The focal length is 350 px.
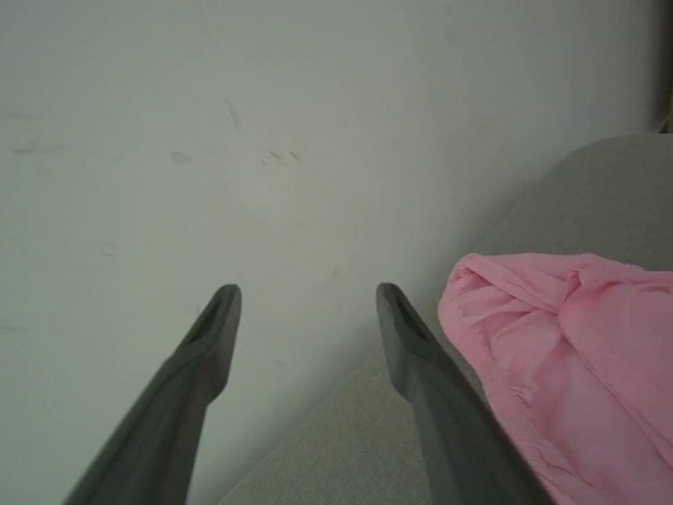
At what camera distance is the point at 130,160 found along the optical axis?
0.26 meters

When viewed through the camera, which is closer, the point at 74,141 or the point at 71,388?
the point at 74,141

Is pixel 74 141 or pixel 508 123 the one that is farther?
pixel 508 123

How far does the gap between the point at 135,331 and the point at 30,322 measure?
79 mm

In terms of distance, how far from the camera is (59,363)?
0.28 m

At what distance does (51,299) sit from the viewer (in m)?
0.26

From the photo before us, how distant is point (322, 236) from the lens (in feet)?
1.26

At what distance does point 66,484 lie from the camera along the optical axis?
1.046ft

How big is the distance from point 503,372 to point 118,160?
351 millimetres

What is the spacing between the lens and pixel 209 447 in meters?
0.40

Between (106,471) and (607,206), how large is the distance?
0.46m

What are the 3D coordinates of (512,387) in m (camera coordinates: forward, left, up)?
(0.273, -0.137, -0.105)

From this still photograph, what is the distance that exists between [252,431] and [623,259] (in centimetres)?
43.8

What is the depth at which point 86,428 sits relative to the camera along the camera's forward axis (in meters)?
0.31

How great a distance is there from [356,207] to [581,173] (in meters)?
0.29

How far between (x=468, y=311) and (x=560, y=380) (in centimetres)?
10.4

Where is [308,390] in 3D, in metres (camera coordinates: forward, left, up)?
(0.455, 0.038, -0.182)

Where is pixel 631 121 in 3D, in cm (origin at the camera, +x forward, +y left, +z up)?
(69.3, -60.1, 26.7)

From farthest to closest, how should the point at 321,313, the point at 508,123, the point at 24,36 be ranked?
the point at 508,123 > the point at 321,313 > the point at 24,36

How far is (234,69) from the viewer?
0.28 metres

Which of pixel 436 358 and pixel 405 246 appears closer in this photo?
pixel 436 358

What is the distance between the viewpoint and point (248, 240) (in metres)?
0.34

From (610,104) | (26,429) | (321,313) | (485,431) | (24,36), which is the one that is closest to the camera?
(485,431)
